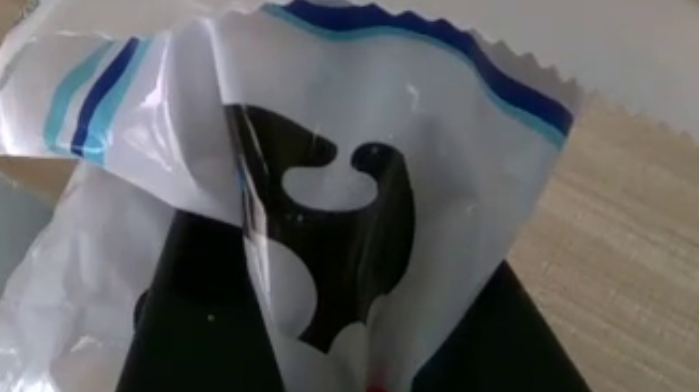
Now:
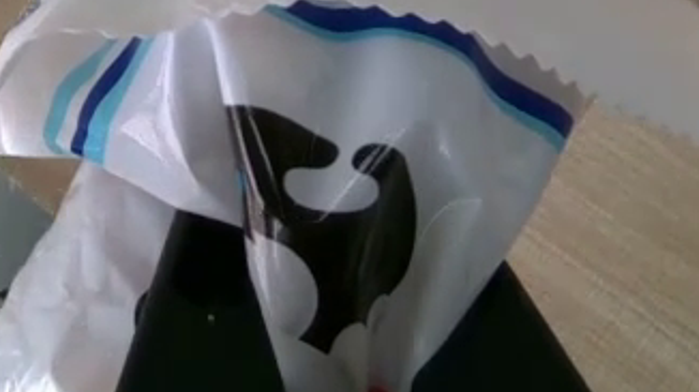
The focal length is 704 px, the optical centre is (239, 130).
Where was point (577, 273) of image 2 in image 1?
[560, 192]
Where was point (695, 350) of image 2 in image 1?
[684, 251]
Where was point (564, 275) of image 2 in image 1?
[548, 196]
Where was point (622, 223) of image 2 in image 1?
[599, 138]
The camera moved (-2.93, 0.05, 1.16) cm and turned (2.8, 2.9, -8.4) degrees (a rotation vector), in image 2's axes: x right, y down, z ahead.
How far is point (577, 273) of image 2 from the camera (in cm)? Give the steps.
Match in image 1: (560, 192)
Lens distortion: small
With the camera's turn undone = (560, 192) rotated by (-2.8, -2.9, 8.4) degrees = (505, 268)
Disparity in x = 505 − 577 = -72 px
Pixels from centre = 505 − 239 = 266 px
Depth = (focal length × move right − pixels from centre × move ahead) ÷ disparity = (704 × (-2.93) − 266 × 1.16) ÷ (-72) = (-2062.72 − 308.56) ÷ (-72) = -2371.28 ÷ (-72) = 32.9 cm
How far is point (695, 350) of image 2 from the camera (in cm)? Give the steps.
Match in image 1: (684, 251)
Lens distortion: small
With the camera's turn undone = (684, 251) rotated by (-2.8, -2.9, 8.4) degrees = (616, 343)
Disparity in x = 616 − 695 = -79 px
Pixels from centre = 616 − 239 = 377 px
Depth = (focal length × move right − pixels from centre × move ahead) ÷ disparity = (704 × (-2.93) − 377 × 1.16) ÷ (-79) = (-2062.72 − 437.32) ÷ (-79) = -2500.04 ÷ (-79) = 31.6 cm
